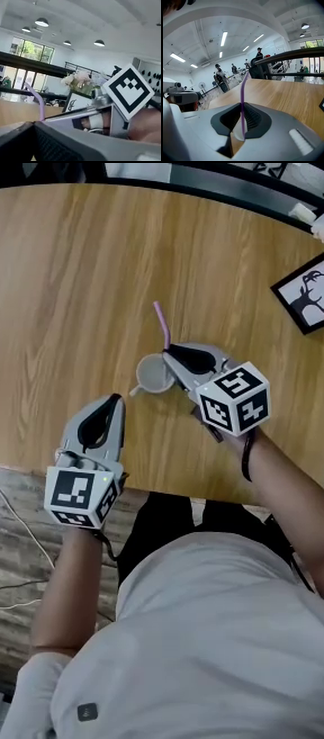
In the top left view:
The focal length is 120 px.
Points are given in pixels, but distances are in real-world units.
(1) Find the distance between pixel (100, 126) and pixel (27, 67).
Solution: 25.8 inches
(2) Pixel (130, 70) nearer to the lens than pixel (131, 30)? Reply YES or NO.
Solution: YES
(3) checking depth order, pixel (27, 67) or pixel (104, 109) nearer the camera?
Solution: pixel (104, 109)
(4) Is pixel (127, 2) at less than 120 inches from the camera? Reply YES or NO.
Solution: NO
